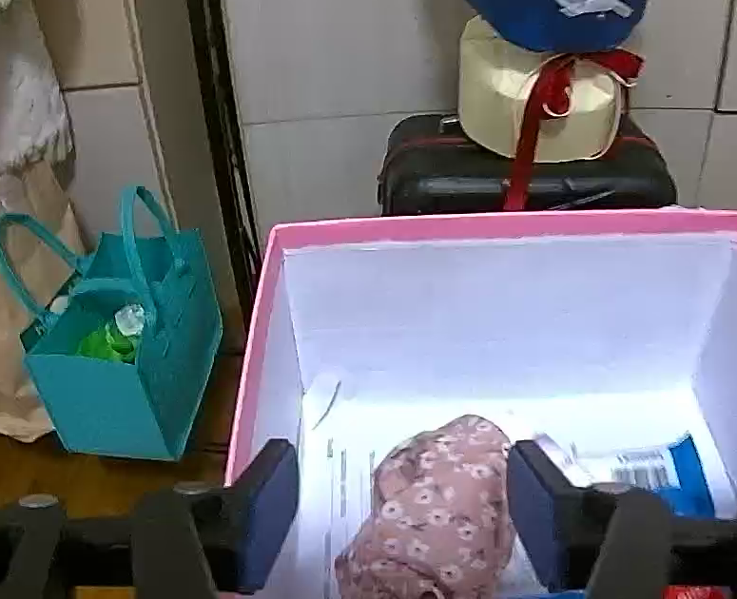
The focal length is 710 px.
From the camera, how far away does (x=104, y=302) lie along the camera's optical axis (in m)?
0.96

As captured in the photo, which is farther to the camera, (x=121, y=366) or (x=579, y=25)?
(x=121, y=366)

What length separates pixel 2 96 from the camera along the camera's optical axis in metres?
0.94

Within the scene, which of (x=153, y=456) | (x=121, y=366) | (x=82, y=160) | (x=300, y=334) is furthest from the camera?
(x=82, y=160)

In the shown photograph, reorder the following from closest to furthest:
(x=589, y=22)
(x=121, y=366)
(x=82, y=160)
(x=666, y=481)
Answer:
(x=666, y=481) → (x=589, y=22) → (x=121, y=366) → (x=82, y=160)

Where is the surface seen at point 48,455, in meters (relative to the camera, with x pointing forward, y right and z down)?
(1.148, -0.567, 0.277)

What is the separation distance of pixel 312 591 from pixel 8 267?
2.578 ft

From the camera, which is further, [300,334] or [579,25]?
[579,25]

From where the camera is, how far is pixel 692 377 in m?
0.33

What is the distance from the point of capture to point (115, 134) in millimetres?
1097

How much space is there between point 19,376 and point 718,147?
1.11 m

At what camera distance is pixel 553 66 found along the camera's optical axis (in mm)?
711

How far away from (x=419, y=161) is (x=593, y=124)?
0.693 ft

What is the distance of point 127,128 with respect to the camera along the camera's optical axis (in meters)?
1.09

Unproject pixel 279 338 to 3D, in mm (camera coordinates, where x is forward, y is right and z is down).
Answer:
(277, -35, 15)

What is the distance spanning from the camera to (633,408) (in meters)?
0.33

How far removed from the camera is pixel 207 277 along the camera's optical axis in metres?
1.04

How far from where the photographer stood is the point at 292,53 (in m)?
0.91

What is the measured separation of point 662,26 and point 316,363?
815mm

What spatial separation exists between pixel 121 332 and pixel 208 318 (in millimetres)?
149

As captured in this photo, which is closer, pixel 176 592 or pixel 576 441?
pixel 176 592

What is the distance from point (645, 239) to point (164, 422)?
0.74 meters

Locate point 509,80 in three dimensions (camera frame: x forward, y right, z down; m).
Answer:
(0.735, 0.152, -0.238)
